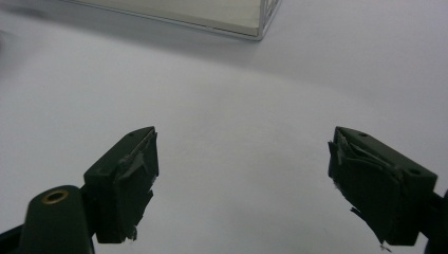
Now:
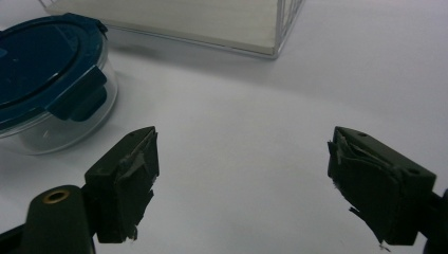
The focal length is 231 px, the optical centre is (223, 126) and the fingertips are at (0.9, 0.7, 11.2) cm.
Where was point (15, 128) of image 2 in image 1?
out of view
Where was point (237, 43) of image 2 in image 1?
[219, 23]
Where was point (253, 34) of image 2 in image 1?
[236, 13]
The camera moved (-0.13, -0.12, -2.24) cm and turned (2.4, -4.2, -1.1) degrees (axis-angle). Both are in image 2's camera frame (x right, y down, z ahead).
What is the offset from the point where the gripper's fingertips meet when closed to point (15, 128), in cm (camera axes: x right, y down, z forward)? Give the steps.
In image 1: out of view, so can't triangulate
Depth by eye ≈ 16.5 cm
Right of the camera ≈ -15.1 cm
Down from the camera ≈ 0.1 cm
Offset = (right, down, depth) − fingertips = (-15.1, 0.1, 16.5) − (0.9, 0.7, 11.2) = (-16.0, -0.6, 5.3) cm
Between the fingers? no
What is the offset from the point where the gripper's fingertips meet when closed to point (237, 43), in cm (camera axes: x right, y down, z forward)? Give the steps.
In image 1: (219, 23)
Lens distortion: small
With the camera's turn undone = (219, 23) rotated by (-2.4, 4.2, 1.1) degrees = (238, 34)
Disparity in y = 34 − 43 = -9 px, too small to triangulate
Depth by eye ≈ 26.8 cm
Right of the camera = (x − centre x) × depth ÷ focal length = (237 − 223) × 26.8 ÷ 231 = 1.6 cm
Down from the camera = (y − centre y) × depth ÷ focal length = (43 − 126) × 26.8 ÷ 231 = -9.6 cm
Offset = (right, down, depth) − fingertips = (1.6, -9.6, 26.8) − (0.9, 0.7, 11.2) = (0.7, -10.3, 15.6) cm
Between the fingers? no
